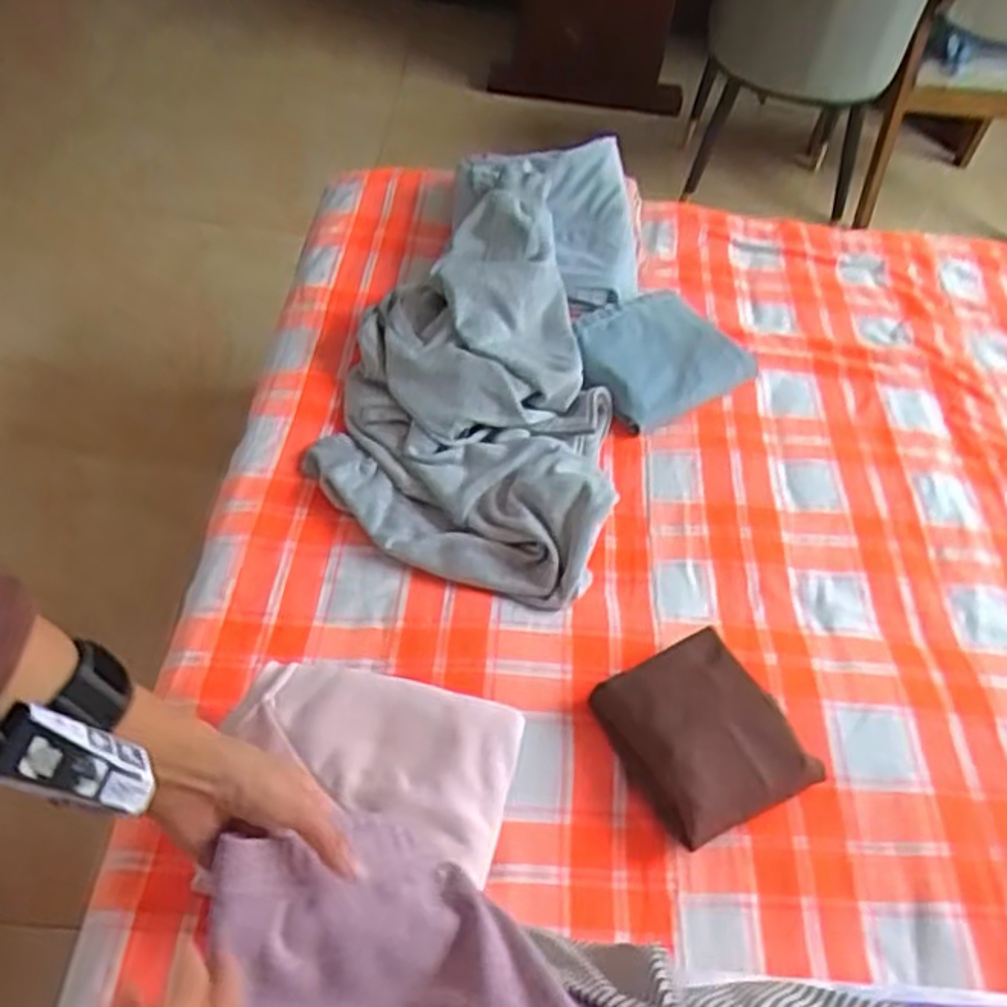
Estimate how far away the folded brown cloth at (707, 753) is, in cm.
85.0
